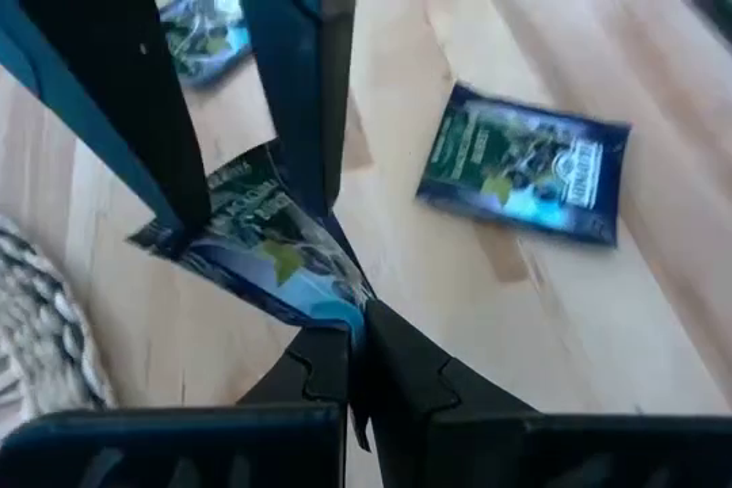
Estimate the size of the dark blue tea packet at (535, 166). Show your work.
True size ≈ 7.2 cm
Opposite edges: (436, 143), (619, 187)
Size in the image = √((619 - 436)² + (187 - 143)²) = 188 px
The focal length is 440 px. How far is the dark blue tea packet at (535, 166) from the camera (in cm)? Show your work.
Depth = focal length · true size / size in the image = 440 · 7.2 / 188 = 16.9 cm
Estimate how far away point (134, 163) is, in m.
0.084
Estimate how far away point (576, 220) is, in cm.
16.3
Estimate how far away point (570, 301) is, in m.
0.154
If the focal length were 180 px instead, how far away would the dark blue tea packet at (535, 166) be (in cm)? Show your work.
Depth = focal length · true size / size in the image = 180 · 7.2 / 188 = 6.9 cm
